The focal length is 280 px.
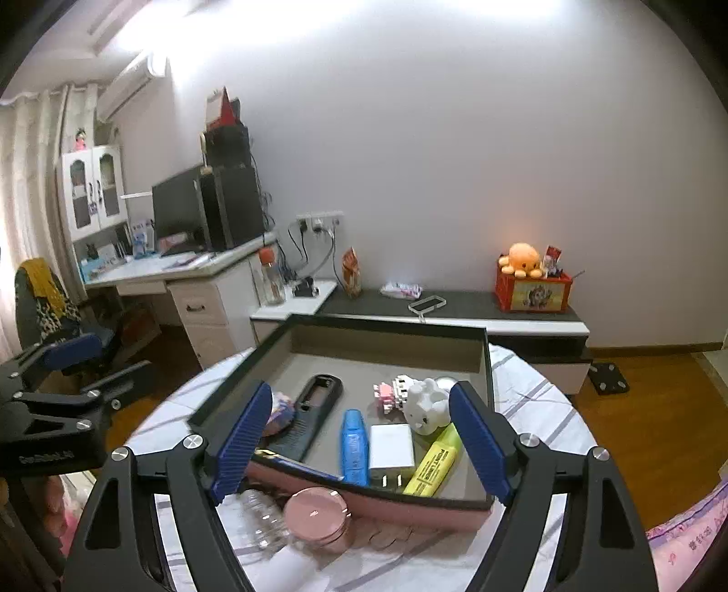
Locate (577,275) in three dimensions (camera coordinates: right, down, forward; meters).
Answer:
(1.056, -0.177, 1.050)

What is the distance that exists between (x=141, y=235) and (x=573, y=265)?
2771 millimetres

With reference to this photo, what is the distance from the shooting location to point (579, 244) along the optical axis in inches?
40.82

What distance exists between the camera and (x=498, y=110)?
34.28 inches

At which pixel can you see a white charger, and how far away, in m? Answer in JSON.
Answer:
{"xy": [391, 449], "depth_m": 0.227}

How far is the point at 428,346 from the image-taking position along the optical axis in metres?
0.36

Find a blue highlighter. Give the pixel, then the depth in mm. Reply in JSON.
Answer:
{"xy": [354, 446], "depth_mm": 239}

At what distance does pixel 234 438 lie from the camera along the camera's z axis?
0.08 metres

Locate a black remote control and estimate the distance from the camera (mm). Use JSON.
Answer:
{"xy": [314, 410], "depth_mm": 288}

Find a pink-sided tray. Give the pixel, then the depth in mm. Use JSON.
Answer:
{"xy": [364, 346], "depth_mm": 388}

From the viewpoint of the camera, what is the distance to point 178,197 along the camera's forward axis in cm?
124.3

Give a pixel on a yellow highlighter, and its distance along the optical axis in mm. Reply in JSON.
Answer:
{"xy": [435, 462], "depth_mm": 215}

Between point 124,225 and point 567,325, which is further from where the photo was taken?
point 124,225

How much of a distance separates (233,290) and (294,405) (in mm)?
914

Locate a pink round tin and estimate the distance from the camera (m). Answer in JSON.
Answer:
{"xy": [319, 517], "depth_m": 0.153}

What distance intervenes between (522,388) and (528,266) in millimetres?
877

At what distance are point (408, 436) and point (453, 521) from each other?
93 mm

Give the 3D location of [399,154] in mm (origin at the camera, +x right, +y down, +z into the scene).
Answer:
(178, -687, 1084)

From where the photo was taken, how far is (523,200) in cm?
103.6

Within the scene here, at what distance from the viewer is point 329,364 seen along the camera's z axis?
383 millimetres

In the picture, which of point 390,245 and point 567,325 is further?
point 390,245

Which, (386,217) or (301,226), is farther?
(301,226)

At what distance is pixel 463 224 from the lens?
1.17m
